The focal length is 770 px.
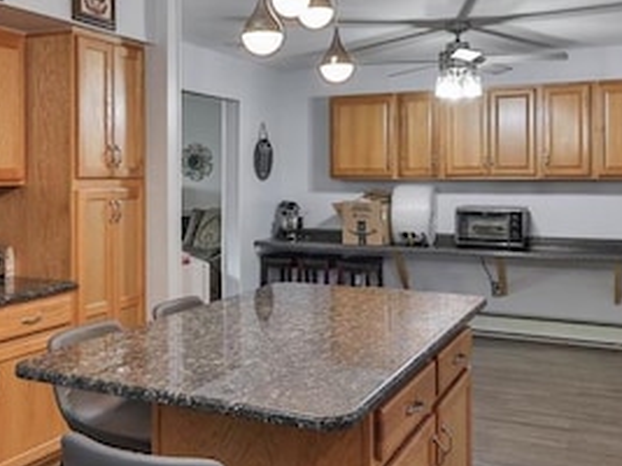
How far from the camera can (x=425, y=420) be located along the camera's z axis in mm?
2399

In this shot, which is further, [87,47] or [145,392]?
[87,47]

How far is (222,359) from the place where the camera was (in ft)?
6.99

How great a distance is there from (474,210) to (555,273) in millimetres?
812

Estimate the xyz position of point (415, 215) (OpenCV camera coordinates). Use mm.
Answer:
(850, -164, 6669)

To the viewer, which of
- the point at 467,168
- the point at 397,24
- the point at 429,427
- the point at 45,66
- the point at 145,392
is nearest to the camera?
the point at 145,392

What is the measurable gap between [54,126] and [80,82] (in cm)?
26

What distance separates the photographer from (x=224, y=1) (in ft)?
14.4

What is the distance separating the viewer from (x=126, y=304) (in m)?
4.16

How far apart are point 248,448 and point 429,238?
192 inches

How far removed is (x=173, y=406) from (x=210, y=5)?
3195 mm

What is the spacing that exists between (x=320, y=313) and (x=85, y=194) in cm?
153

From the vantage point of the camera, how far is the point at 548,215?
6723 millimetres

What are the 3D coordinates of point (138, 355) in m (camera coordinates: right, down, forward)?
(-0.49, 0.34, 2.15)

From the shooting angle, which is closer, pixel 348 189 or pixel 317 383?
pixel 317 383

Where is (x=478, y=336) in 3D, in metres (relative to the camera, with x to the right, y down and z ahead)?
(1.36, 0.84, 6.82)

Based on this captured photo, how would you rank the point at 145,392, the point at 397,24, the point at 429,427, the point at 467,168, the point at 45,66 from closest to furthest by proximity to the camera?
the point at 145,392 → the point at 429,427 → the point at 45,66 → the point at 397,24 → the point at 467,168

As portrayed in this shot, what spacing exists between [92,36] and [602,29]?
3618 mm

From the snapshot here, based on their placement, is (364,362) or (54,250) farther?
(54,250)

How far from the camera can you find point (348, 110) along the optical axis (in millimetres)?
6845

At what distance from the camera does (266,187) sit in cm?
721

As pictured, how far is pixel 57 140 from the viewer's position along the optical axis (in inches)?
145

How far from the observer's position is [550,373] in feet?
18.8
